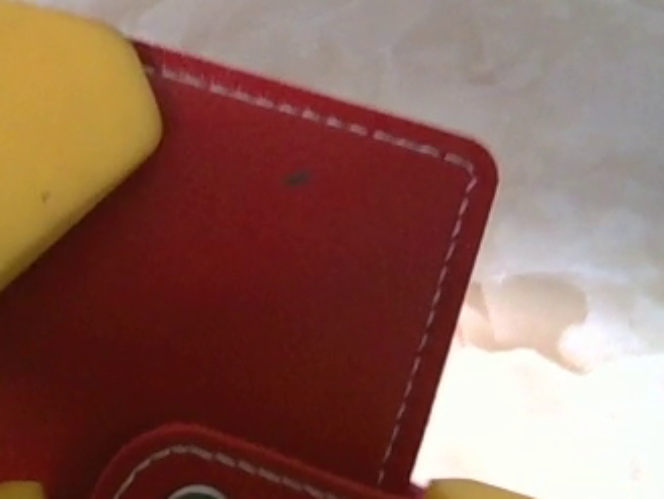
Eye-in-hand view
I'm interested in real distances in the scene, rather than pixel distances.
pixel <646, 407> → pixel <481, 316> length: 5.2 cm
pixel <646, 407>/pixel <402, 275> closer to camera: pixel <402, 275>
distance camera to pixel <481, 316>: 25.6 cm
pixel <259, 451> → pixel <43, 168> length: 4.0 cm
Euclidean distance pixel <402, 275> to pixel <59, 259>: 4.1 cm
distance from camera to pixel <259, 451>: 9.0 cm
